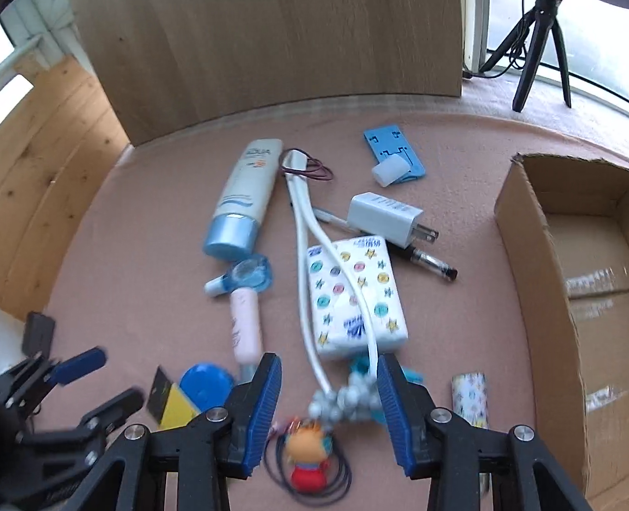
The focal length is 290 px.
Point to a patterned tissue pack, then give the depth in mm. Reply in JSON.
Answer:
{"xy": [340, 305], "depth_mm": 156}

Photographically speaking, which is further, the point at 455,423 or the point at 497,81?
the point at 497,81

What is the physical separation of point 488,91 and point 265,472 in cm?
47.0

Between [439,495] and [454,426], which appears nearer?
[439,495]

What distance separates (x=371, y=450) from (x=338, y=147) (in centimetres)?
25.6

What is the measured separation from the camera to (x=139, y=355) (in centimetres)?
20.7

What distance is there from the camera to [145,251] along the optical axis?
26.6 cm

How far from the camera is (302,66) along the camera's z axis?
296mm

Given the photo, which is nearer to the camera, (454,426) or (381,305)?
(454,426)

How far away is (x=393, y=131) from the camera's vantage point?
252 millimetres

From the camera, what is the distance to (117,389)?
19.6 centimetres

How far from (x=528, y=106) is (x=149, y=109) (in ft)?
1.791

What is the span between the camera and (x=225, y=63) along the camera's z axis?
29.8 centimetres

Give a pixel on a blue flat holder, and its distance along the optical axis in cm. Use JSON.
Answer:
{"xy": [394, 154], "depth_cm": 22.3}

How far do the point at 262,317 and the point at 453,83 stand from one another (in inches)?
13.17

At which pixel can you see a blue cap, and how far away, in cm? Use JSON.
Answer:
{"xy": [207, 386], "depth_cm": 16.9}

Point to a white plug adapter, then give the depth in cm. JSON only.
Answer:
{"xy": [385, 218], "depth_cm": 18.0}

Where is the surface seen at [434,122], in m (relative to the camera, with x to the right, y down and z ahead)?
(0.123, -0.143, 0.259)

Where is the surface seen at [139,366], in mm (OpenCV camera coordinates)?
(-155, 91, 202)

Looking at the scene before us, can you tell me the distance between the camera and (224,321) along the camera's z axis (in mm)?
202

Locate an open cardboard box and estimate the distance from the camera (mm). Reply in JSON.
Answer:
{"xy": [535, 262], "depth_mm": 131}

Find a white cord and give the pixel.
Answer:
(302, 290)

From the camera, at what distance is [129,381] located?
7.76 inches
